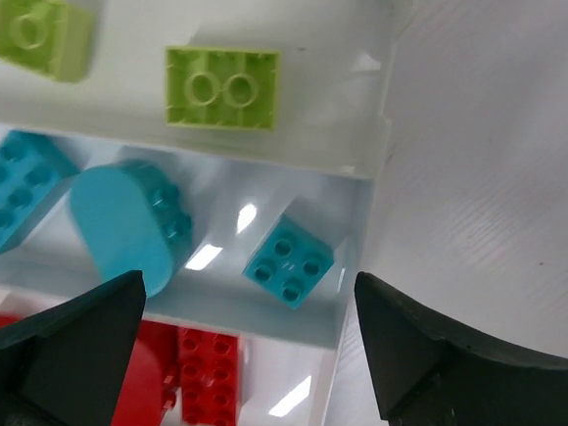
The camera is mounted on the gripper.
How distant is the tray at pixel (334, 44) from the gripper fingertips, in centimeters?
10.9
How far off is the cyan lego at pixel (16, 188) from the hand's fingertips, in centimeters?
12.6
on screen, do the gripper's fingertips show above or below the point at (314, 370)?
above
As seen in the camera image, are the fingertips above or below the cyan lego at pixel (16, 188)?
below
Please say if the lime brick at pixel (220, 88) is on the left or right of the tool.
left
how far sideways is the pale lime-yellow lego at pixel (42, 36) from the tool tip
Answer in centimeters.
left 9.0
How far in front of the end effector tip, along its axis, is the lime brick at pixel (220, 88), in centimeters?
6.7
